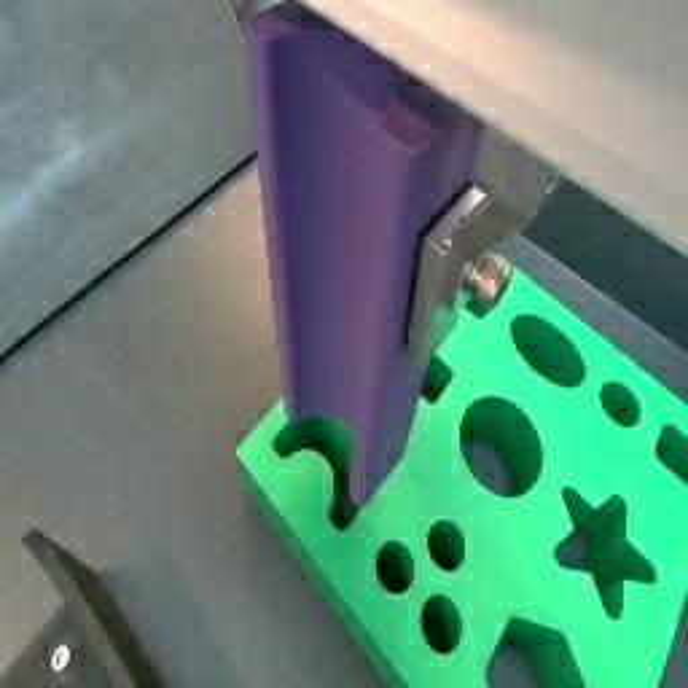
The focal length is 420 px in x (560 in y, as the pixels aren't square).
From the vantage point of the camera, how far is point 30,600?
0.864 feet

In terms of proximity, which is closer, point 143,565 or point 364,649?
point 364,649

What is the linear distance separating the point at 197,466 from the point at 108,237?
18.8cm

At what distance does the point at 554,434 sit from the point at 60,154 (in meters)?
0.42

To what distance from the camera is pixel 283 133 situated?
119mm

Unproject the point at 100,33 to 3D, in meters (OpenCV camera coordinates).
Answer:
(-0.212, -0.210, 0.375)

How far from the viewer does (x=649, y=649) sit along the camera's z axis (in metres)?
0.22

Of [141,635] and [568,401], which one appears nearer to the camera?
[141,635]

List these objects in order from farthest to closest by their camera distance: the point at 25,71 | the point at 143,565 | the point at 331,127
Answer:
the point at 25,71, the point at 143,565, the point at 331,127

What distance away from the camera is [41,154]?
13.82 inches

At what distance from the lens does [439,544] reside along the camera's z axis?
26.0 cm

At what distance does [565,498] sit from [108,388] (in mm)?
334

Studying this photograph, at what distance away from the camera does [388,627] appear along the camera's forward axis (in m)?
0.22

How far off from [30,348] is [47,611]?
165mm

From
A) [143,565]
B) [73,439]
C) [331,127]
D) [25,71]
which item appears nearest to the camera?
[331,127]

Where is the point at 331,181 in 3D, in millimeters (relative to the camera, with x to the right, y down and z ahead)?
(-1, -36, 124)

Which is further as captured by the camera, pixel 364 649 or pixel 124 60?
pixel 124 60

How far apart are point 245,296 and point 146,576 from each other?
0.599ft

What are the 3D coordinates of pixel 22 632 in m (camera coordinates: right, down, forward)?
(-0.192, 0.133, 0.255)

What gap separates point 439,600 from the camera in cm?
23.0

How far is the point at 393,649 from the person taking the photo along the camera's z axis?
21.4 centimetres

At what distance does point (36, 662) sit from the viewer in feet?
0.80

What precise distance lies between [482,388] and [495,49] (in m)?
0.23
